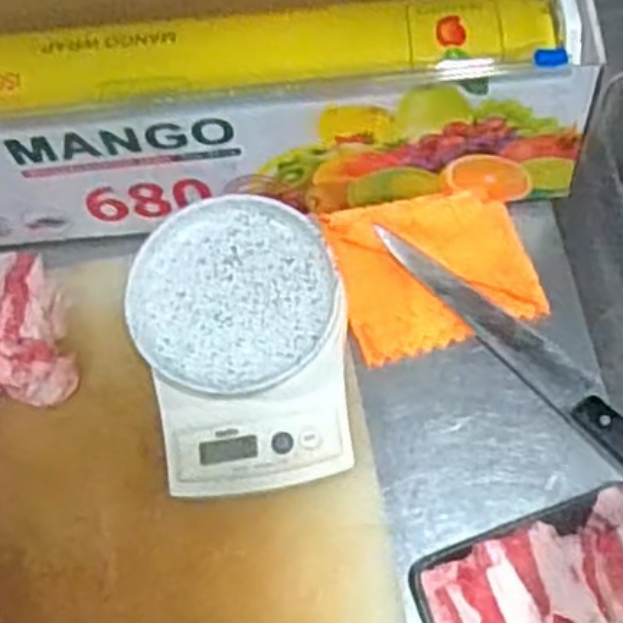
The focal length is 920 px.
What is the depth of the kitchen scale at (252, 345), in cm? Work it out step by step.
Edges: (237, 194), (237, 496)
True size ≈ 19.9 cm
Size in pixels = 496 - 194 = 302 px
Distance = focal length · true size / size in pixels = 920 · 19.9 / 302 = 60.6 cm
